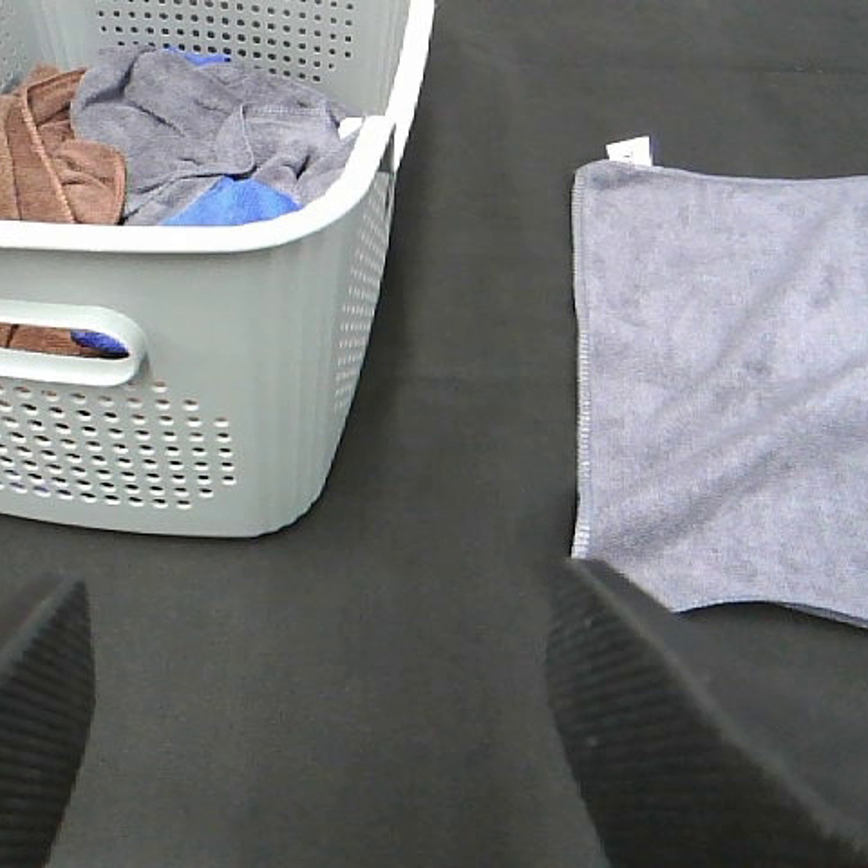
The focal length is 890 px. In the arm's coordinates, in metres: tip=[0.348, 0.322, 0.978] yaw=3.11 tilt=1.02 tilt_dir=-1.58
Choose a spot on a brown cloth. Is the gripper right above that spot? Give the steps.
Brown cloth: at (20, 167)
Where the gripper would land: below the image
Error right in the image ≈ -0.156 m
Error up in the image ≈ 0.337 m
Image right, in the arm's axes = (cos(yaw), sin(yaw)) = (cos(3.11), sin(3.11)) = (-1.000, 0.032)
Image up, in the arm's axes = (-sin(yaw), cos(yaw)) = (-0.032, -1.000)
Move = error right * image right + error up * image up = -0.156 * (-1.000, 0.032) + 0.337 * (-0.032, -1.000) = (0.145, -0.342) m
Target = tip + move = (0.348, 0.322) + (0.145, -0.342) = (0.493, -0.020) m
Length of the move = sqrt(0.145^2 + (-0.342)^2) = 0.371 m
Lined up (within 0.02 m)? 0.371 >= 0.02, so no
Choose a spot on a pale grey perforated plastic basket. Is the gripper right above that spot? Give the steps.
Pale grey perforated plastic basket: at (205, 434)
Where the gripper would land: below the image
Error right in the image ≈ -0.042 m
Error up in the image ≈ 0.143 m
Image right, in the arm's axes = (cos(yaw), sin(yaw)) = (cos(3.11), sin(3.11)) = (-1.000, 0.032)
Image up, in the arm's axes = (-sin(yaw), cos(yaw)) = (-0.032, -1.000)
Move = error right * image right + error up * image up = -0.042 * (-1.000, 0.032) + 0.143 * (-0.032, -1.000) = (0.037, -0.144) m
Target = tip + move = (0.348, 0.322) + (0.037, -0.144) = (0.385, 0.178) m
Length of the move = sqrt(0.037^2 + (-0.144)^2) = 0.149 m
Lined up (within 0.02 m)? 0.149 >= 0.02, so no
